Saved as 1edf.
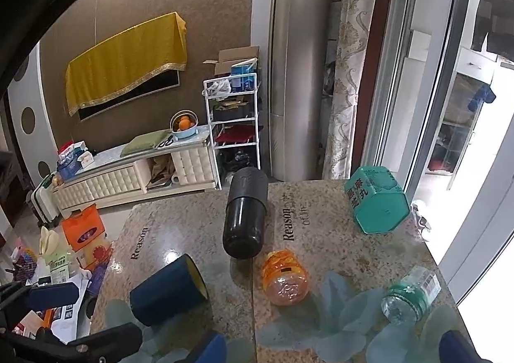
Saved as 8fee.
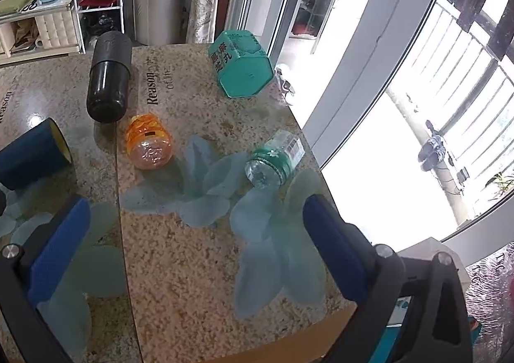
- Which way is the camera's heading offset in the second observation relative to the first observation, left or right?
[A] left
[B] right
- B
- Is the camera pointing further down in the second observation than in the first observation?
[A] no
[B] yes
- B
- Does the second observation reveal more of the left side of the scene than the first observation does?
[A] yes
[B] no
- B
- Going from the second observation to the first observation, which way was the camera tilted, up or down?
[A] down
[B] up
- B
